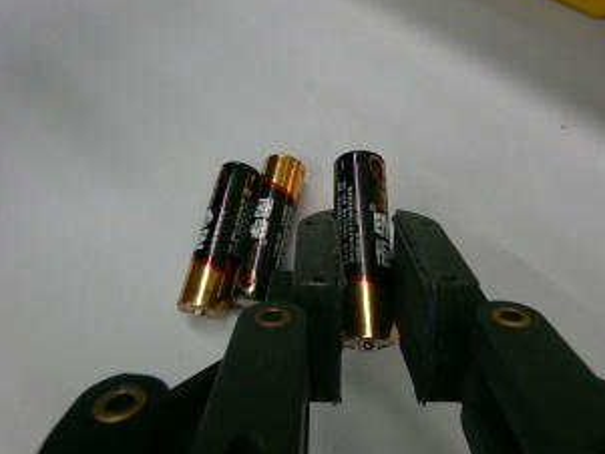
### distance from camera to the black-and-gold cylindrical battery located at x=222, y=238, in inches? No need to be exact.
5 inches.

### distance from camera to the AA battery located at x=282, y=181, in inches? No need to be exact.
5 inches.

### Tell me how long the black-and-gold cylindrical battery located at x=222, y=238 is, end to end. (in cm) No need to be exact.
5 centimeters.

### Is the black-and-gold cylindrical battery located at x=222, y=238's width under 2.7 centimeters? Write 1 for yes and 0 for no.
1

